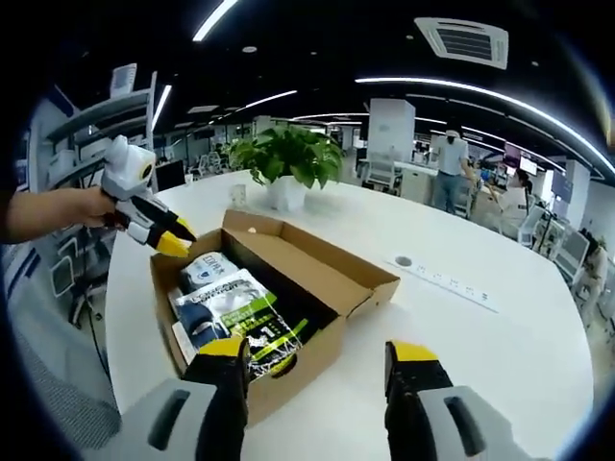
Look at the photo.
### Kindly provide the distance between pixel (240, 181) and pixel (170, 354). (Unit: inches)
Best guess: 48.1 in.

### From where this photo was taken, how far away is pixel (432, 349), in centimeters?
Looks like 23.2 cm.

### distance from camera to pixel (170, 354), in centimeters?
About 20.1 cm from the camera.

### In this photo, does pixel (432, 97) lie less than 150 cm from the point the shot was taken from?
Nope.

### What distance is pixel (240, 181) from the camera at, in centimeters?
122.9 cm, roughly.

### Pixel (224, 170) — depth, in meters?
5.423 m.

